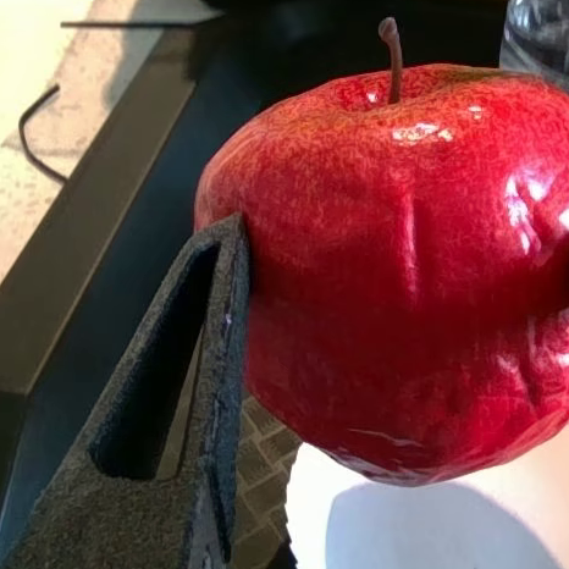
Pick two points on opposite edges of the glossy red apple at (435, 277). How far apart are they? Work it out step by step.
Real size ≈ 6.4 cm
Opposite edges: (300, 93), (551, 436)
Size in pixels = sqrt((551 - 300)^2 + (436 - 93)^2) = 425 px
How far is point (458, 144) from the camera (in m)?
0.098
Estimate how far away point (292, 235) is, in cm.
10.1
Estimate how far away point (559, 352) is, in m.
0.106
